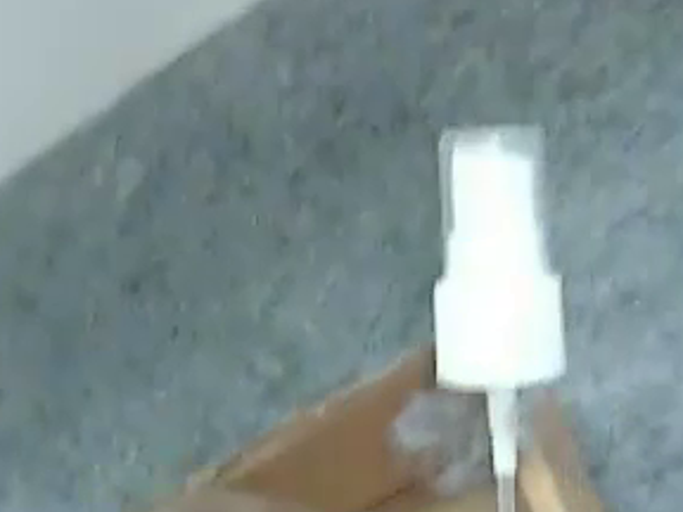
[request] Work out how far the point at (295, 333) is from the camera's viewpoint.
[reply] 28.2 centimetres
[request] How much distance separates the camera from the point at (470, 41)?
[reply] 28.9 centimetres
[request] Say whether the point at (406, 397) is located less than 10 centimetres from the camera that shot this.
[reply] no
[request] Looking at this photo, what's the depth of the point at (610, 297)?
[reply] 23.5 centimetres
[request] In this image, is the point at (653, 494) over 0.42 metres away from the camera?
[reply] no
